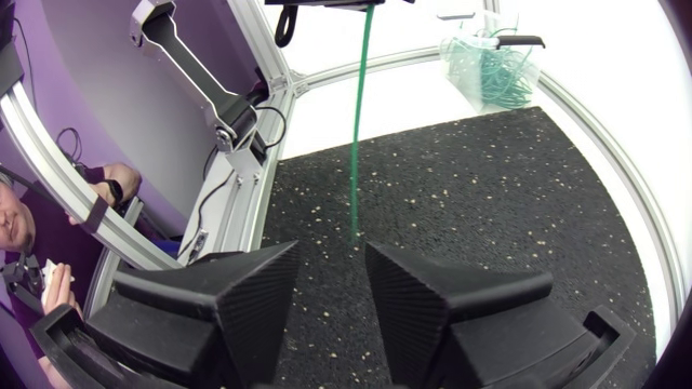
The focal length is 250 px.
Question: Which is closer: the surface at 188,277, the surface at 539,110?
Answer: the surface at 188,277

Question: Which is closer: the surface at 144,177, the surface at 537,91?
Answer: the surface at 537,91

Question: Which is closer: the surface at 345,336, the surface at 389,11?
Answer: the surface at 345,336

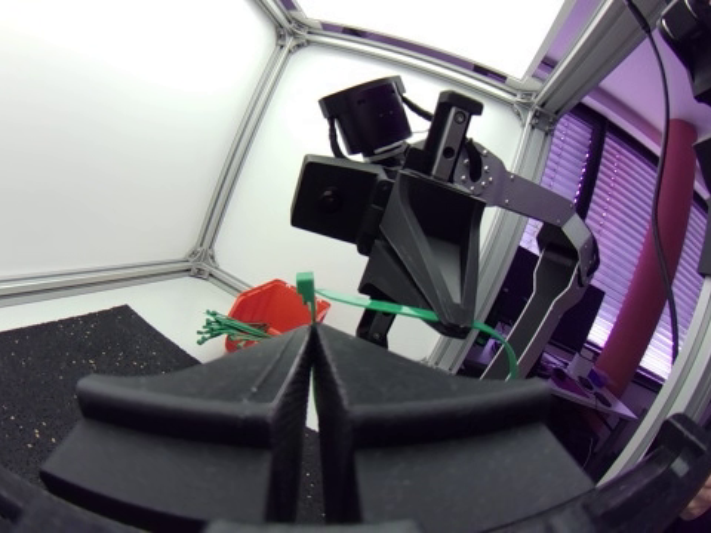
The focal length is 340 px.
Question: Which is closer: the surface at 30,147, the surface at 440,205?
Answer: the surface at 440,205

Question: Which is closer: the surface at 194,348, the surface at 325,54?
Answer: the surface at 194,348

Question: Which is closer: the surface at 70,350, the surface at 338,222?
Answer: the surface at 338,222

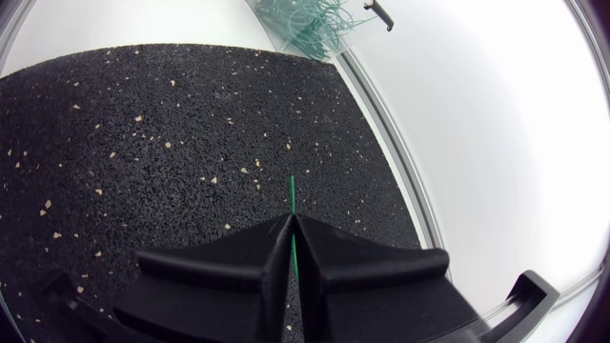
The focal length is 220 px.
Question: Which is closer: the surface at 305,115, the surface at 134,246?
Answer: the surface at 134,246

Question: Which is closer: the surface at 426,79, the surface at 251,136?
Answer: the surface at 251,136

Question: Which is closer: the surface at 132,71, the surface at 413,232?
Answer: the surface at 132,71

